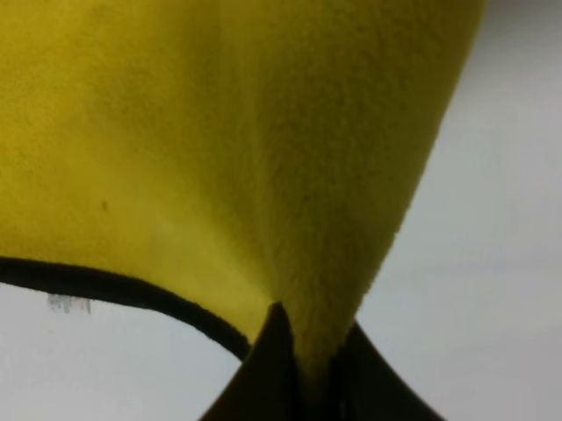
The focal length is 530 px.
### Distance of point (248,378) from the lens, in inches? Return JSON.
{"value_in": 3.6}

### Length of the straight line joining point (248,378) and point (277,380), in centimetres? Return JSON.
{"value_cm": 0.5}

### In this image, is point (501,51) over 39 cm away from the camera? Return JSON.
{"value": false}

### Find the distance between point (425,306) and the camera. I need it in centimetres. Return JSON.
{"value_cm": 24.5}

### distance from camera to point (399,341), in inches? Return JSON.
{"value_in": 10.0}

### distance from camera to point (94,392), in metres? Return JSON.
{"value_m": 0.275}

